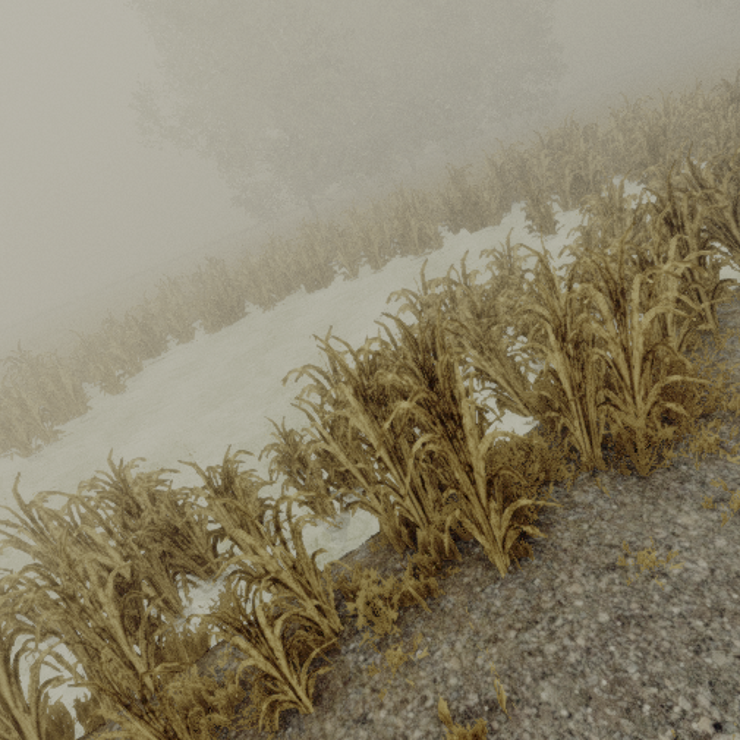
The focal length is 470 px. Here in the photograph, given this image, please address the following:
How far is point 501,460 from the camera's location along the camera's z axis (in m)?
3.64

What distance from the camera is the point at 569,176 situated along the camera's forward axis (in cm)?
1281

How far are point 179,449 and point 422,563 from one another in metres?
7.57

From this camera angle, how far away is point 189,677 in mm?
3846

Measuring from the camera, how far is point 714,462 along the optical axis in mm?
3704

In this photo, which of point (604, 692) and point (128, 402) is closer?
point (604, 692)

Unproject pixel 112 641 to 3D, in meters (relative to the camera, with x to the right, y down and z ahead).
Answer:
(-2.10, 2.22, 3.84)

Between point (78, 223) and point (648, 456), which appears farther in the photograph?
point (78, 223)

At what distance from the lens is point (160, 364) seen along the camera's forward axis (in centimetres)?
1562

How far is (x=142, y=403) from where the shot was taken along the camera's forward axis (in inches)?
525

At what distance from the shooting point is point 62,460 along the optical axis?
37.8 ft

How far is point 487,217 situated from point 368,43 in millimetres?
23802

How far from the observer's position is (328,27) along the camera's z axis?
31966 mm

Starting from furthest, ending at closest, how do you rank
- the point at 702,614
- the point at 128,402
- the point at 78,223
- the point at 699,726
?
the point at 78,223 > the point at 128,402 > the point at 702,614 > the point at 699,726

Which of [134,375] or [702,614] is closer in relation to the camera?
[702,614]

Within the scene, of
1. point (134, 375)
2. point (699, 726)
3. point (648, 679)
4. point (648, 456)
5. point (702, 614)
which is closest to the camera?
point (699, 726)

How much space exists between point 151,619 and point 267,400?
6109 millimetres

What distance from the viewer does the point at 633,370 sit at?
3.81 m

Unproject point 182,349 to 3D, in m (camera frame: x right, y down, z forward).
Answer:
(-6.47, -0.67, 16.60)

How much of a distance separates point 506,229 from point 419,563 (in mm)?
13313
